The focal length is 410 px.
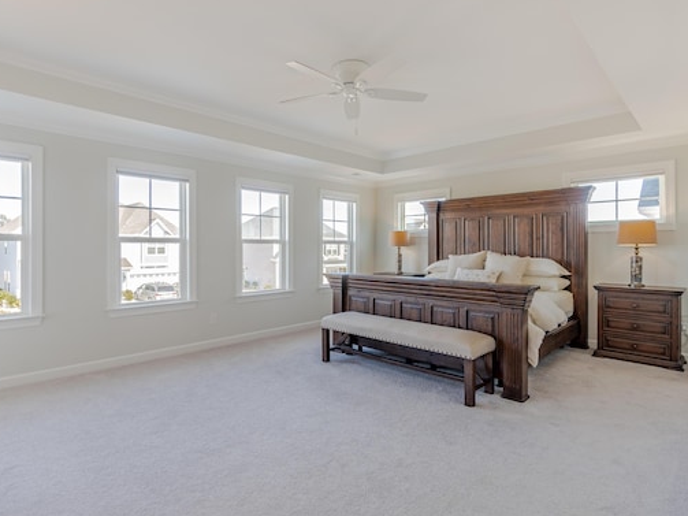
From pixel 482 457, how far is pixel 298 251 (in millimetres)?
4199

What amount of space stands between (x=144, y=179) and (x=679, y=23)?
469 centimetres

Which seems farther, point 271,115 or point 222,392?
point 271,115

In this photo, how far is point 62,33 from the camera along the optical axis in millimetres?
2796

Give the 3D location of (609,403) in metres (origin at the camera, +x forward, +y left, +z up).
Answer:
(3.29, -2.08, -1.14)

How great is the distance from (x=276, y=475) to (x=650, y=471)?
2064 millimetres

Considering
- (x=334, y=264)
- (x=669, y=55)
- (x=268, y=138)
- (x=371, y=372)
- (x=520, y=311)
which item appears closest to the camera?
(x=669, y=55)

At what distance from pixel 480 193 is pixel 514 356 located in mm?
3212

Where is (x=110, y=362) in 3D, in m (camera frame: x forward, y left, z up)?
(4.21, 2.47, -1.10)

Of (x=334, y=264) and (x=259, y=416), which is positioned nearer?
(x=259, y=416)

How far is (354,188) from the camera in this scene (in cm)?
703

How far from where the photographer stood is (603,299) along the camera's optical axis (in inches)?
181

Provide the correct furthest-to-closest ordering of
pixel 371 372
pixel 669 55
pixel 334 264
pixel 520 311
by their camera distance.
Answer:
pixel 334 264
pixel 371 372
pixel 520 311
pixel 669 55

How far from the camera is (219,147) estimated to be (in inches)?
188

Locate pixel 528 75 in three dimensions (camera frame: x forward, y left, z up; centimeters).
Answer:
(361, -159, 157)

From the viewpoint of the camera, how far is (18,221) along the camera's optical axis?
144 inches

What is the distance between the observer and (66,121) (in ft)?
12.2

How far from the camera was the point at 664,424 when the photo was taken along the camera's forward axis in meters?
2.89

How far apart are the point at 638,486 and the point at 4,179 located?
204 inches

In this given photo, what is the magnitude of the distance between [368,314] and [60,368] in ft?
10.3

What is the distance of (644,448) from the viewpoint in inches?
101

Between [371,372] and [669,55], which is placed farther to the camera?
[371,372]

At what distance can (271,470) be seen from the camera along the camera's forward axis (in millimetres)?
2284
